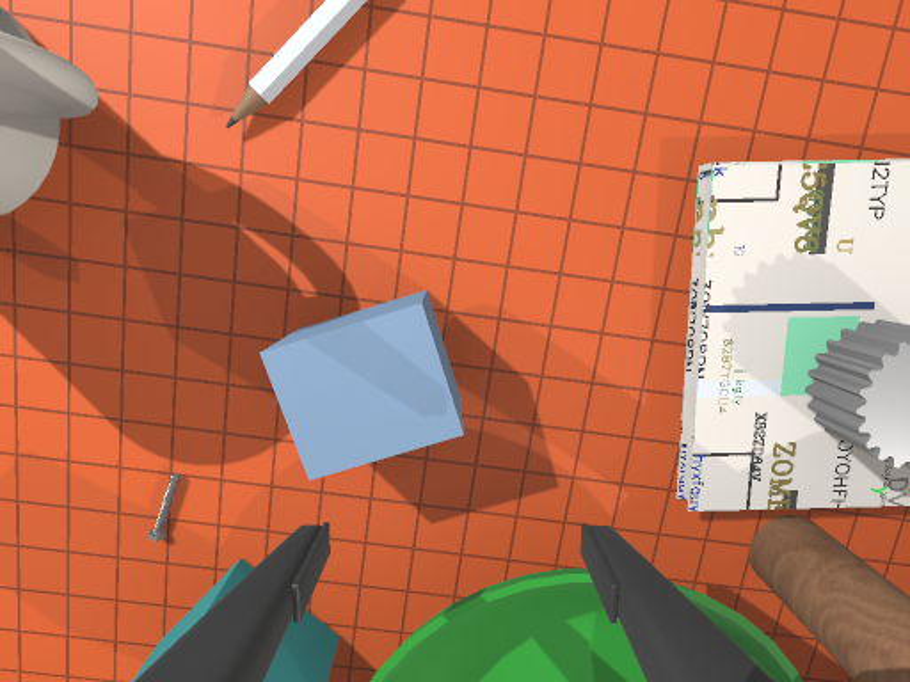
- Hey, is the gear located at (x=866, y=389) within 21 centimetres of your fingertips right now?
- Yes.
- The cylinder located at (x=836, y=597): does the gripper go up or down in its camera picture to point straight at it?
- Down.
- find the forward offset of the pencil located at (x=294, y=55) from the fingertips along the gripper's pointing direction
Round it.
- 5 centimetres.
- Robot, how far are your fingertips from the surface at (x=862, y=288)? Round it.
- 15 centimetres.
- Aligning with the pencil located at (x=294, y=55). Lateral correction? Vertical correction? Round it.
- Left by 5 centimetres / up by 13 centimetres.
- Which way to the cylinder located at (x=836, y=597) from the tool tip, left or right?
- Right.
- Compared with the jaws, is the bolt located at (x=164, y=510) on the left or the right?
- Left.
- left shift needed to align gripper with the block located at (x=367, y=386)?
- Yes.
